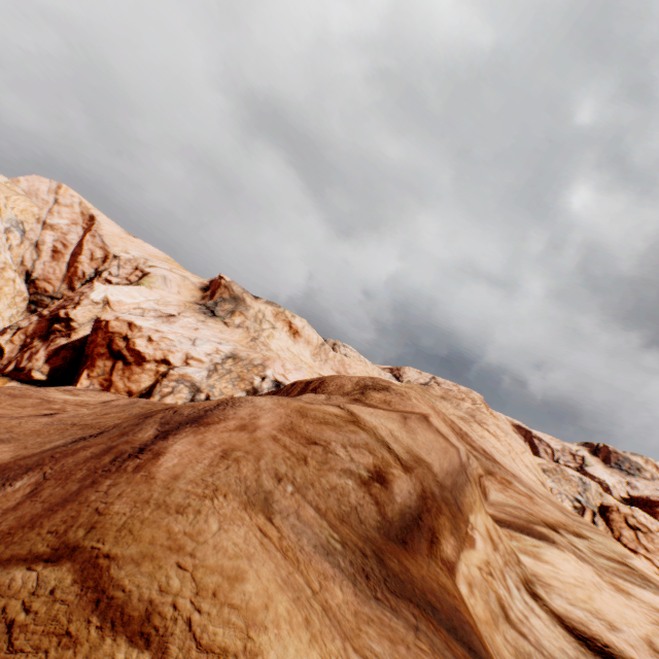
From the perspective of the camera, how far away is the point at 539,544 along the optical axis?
5.16 m

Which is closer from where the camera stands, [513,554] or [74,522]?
[74,522]

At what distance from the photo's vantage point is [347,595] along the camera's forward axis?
8.18ft

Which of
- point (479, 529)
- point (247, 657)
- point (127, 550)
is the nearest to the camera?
point (247, 657)

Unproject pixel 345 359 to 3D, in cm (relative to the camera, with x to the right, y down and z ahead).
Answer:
(207, 393, 4266)

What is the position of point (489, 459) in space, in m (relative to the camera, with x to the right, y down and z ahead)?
(3.76, 3.06, 7.74)

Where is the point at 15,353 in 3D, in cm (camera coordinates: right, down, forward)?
(-2397, 185, 2519)

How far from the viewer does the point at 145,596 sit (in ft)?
5.98

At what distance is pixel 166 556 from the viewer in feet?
6.73

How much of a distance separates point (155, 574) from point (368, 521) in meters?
2.37

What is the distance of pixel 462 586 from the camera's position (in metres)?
3.60

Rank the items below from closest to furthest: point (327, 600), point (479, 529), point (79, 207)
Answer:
point (327, 600), point (479, 529), point (79, 207)

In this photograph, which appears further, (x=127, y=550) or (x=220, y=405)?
(x=220, y=405)

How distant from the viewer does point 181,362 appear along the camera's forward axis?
2361 centimetres

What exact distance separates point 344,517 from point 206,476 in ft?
5.21

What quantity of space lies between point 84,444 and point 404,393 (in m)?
6.50

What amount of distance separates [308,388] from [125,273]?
3311 cm

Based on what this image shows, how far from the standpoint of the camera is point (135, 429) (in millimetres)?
4383

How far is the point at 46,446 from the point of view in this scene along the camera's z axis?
4266mm

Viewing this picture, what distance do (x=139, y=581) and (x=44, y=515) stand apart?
1.52 metres

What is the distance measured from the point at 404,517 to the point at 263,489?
1.78 meters

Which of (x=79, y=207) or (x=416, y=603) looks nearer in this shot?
(x=416, y=603)

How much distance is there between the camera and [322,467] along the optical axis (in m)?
4.08
